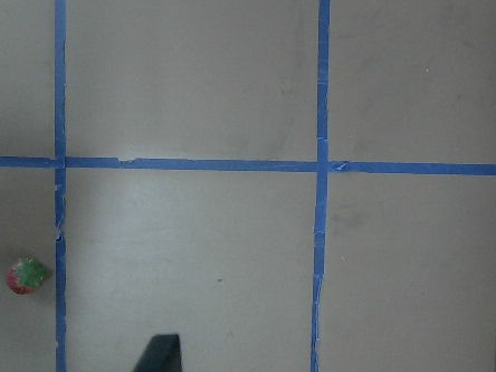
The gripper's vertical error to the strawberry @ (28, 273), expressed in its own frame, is 7.7 centimeters down.
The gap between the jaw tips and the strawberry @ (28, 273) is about 39.5 centimeters.
